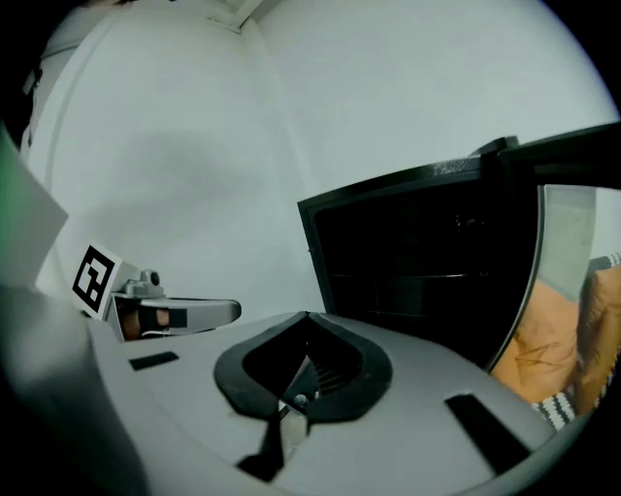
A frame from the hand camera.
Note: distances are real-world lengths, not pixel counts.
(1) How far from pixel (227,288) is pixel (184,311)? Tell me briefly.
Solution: Looks like 43.5cm.
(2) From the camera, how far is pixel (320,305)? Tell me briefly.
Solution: I'd estimate 81.4cm.
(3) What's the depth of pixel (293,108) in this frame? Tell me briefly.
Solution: Looks like 57.8cm.
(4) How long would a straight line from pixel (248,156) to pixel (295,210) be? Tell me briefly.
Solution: Straight line: 33.9cm.
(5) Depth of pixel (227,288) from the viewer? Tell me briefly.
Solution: About 48.6cm from the camera.
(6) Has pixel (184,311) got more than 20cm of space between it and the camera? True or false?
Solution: false
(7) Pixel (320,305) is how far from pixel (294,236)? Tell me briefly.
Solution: The distance is about 42.8cm.
